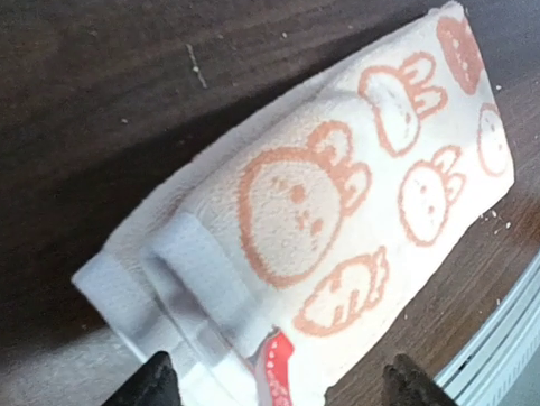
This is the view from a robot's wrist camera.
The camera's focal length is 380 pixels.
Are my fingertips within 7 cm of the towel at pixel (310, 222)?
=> Yes
